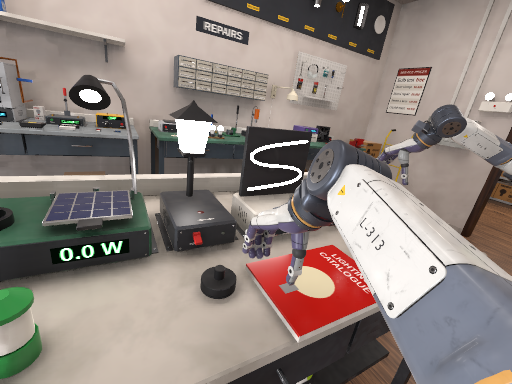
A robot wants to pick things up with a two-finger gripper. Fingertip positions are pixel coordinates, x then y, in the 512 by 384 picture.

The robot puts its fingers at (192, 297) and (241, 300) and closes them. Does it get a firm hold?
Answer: No

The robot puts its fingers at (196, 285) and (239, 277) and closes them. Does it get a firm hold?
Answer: Yes

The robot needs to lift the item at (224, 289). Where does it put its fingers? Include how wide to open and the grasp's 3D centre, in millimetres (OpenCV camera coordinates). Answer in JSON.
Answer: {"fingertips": [[196, 280], [240, 282]], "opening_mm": 90, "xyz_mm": [-76, 181, 489]}

